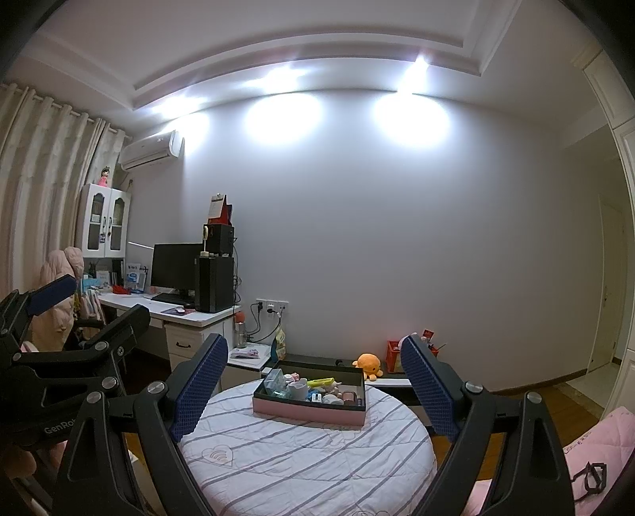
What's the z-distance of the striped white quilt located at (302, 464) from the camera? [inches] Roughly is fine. 14 in, roughly.
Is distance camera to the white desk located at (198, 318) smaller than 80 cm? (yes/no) no
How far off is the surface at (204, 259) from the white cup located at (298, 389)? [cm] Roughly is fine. Somewhere around 118 cm.
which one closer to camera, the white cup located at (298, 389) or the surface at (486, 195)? The white cup located at (298, 389) is closer to the camera.
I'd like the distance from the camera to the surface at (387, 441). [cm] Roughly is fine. That's 43 cm.
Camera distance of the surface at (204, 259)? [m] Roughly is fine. 1.48 m.
